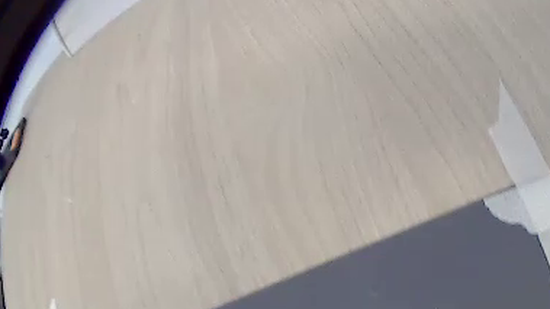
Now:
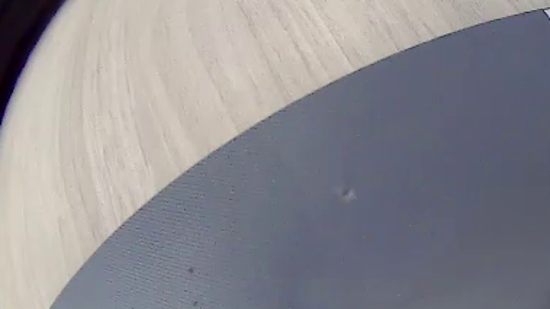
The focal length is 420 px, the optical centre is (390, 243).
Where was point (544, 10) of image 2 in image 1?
[483, 199]
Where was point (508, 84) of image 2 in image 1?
[450, 249]
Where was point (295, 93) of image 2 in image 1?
[353, 246]
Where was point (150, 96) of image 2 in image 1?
[272, 225]
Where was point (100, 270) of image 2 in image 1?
out of view
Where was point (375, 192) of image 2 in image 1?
[384, 296]
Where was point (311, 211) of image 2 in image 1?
[357, 301]
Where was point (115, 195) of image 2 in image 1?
[250, 275]
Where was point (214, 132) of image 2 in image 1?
[313, 258]
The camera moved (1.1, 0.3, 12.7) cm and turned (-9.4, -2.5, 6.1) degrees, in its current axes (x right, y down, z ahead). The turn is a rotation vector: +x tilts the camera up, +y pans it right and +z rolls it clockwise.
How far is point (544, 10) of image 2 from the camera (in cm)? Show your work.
Match in image 1: (483, 199)
Lens distortion: too large to triangulate
Estimated depth ≈ 9.3 cm
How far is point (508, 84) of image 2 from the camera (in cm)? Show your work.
Match in image 1: (450, 249)
Lens distortion: too large to triangulate
Estimated depth ≈ 9.1 cm
